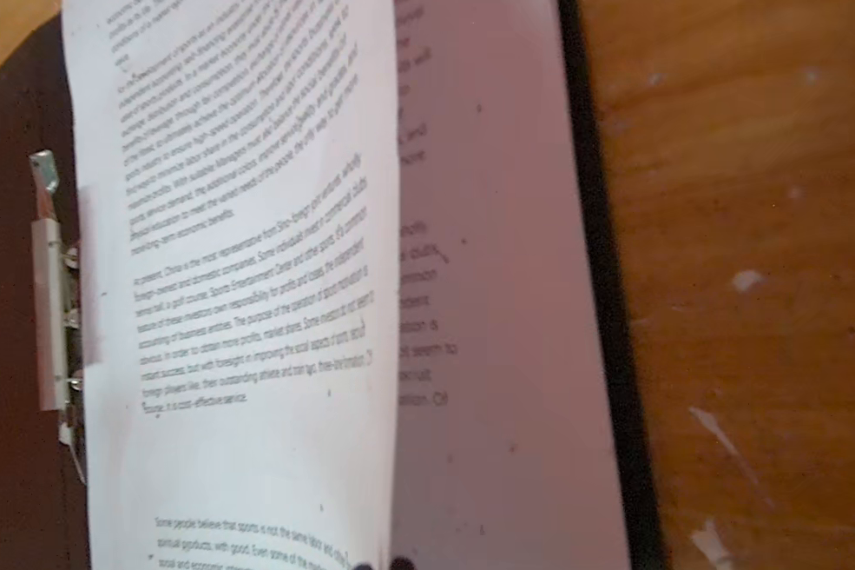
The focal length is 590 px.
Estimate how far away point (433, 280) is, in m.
0.140
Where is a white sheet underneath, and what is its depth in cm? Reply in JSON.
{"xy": [490, 294], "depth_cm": 13.1}
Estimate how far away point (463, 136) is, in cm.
13.5
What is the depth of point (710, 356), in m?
0.108
